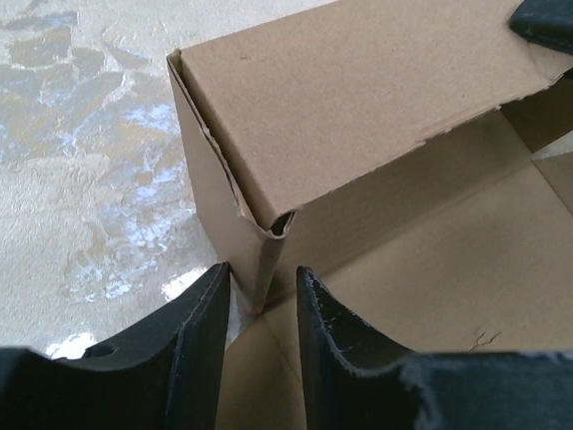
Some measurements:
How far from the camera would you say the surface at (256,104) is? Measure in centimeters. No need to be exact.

9

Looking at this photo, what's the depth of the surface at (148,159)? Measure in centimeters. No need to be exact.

18

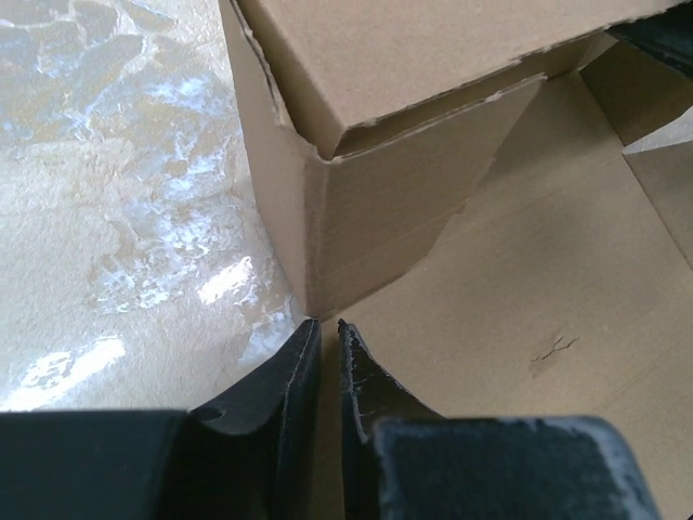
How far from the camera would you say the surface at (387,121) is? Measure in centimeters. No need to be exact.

7

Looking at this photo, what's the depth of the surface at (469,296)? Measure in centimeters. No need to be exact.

18

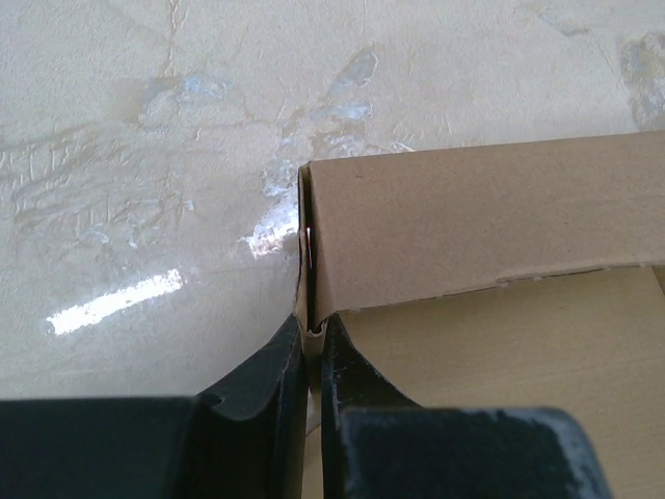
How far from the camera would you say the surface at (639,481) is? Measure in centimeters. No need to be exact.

19

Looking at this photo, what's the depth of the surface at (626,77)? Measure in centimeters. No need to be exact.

23

